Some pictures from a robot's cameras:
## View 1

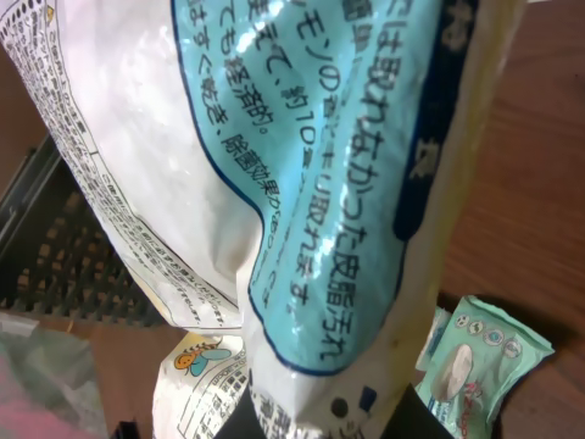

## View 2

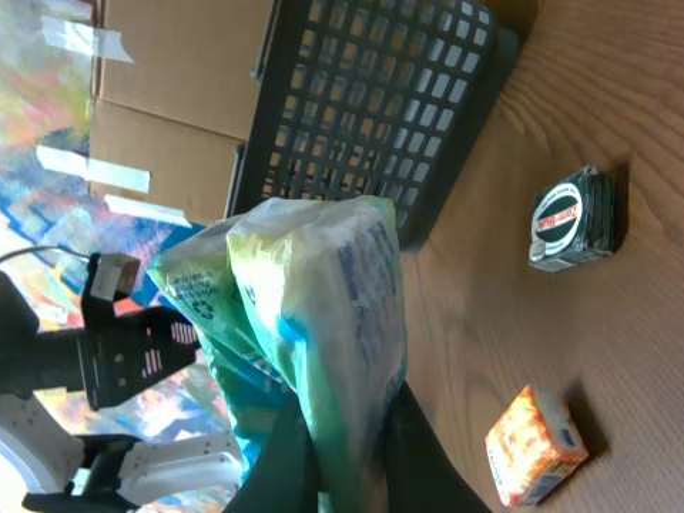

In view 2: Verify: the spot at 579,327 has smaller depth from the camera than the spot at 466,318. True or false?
true
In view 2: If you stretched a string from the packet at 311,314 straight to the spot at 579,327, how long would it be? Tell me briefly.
That's roughly 31.1 centimetres.
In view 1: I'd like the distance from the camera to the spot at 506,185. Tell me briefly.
Close to 34.7 centimetres.
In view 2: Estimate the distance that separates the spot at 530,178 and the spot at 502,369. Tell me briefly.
They're about 17.9 centimetres apart.
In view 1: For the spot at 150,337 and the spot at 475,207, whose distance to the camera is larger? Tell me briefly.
The spot at 150,337 is more distant.
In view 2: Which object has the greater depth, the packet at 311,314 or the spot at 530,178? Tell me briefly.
The spot at 530,178 sits farther back.
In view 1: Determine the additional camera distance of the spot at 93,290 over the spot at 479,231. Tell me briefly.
18.0 centimetres more distance.
